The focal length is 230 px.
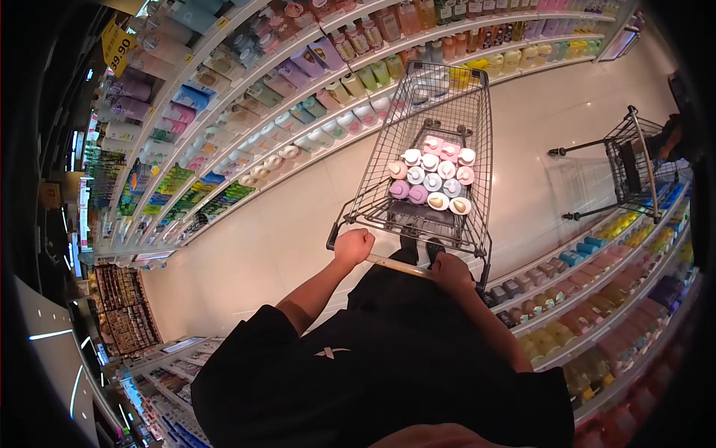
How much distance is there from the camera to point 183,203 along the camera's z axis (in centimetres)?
173.5

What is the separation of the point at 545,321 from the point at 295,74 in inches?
65.57

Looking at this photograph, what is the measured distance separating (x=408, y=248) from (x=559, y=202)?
4.353 feet

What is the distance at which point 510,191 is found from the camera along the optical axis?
1.530 m

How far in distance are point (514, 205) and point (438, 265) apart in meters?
1.346

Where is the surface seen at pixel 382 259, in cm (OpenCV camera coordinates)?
(6.7, 13.5, 67.8)

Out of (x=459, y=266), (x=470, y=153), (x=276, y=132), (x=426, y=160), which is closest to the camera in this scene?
(x=459, y=266)

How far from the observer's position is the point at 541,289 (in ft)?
3.283

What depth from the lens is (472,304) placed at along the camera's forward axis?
0.487 m

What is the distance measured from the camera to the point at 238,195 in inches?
81.09

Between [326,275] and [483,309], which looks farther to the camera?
[326,275]

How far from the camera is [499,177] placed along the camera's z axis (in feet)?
5.199

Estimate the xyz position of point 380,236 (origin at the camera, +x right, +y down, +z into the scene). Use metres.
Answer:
(0.170, 0.179, 1.926)

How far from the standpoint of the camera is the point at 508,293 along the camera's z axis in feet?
3.844

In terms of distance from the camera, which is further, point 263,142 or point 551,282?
point 263,142

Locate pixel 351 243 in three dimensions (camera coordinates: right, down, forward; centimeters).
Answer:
(-2.6, 8.4, 68.0)

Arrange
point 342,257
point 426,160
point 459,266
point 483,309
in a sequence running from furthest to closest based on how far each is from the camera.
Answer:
point 426,160
point 342,257
point 459,266
point 483,309

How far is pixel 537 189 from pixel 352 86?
1.530 m

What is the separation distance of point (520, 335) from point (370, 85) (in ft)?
5.083

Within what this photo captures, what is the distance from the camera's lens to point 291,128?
1.365m

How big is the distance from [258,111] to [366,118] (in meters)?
0.762

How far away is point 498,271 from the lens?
1.488 m

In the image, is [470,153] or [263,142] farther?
[263,142]
